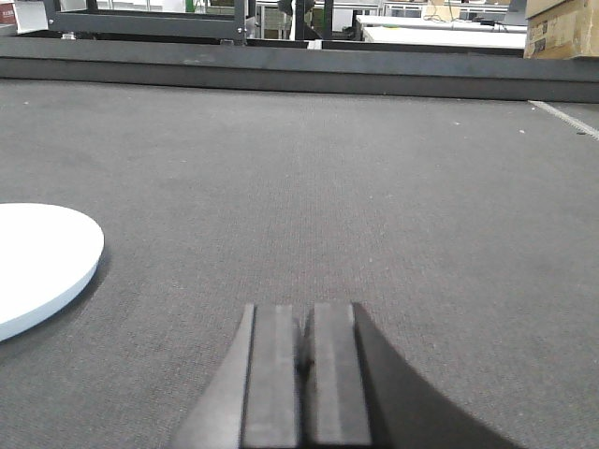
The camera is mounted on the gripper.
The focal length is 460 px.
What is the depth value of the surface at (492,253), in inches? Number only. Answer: 15.9
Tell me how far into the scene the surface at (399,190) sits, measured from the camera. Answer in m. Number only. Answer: 0.523
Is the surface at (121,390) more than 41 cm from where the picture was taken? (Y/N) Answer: N
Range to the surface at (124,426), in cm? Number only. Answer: 23.5
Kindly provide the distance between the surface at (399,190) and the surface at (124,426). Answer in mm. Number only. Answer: 375
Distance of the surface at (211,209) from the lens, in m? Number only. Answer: 0.468
